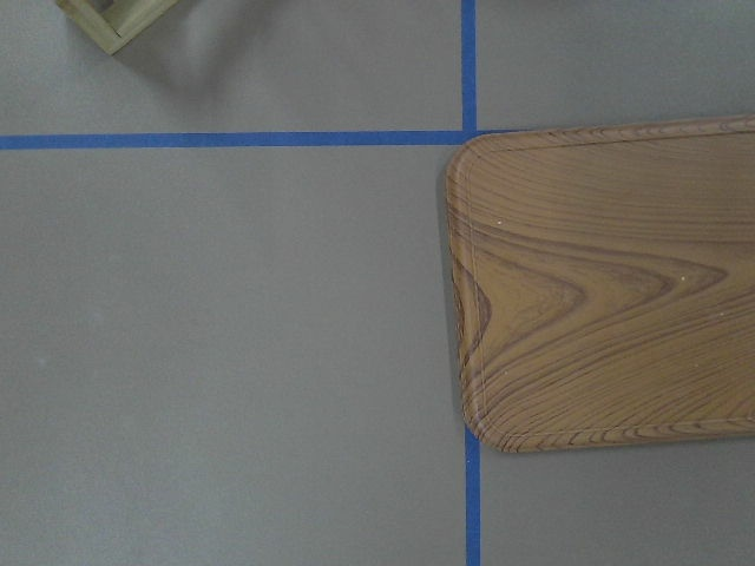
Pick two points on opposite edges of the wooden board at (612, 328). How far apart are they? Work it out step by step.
Real size ≈ 21.1 cm
Opposite edges: (598, 129), (621, 443)
Size in pixels = √((621 - 598)² + (443 - 129)²) = 315 px
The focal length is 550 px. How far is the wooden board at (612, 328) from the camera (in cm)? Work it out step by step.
Distance from the camera = focal length × real size / size in pixels = 550 × 21.1 / 315 = 36.8 cm
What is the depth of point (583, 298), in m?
0.367
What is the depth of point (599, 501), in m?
0.373
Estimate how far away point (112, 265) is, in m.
0.384
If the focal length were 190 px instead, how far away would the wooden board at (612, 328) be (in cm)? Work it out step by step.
Distance from the camera = focal length × real size / size in pixels = 190 × 21.1 / 315 = 12.7 cm
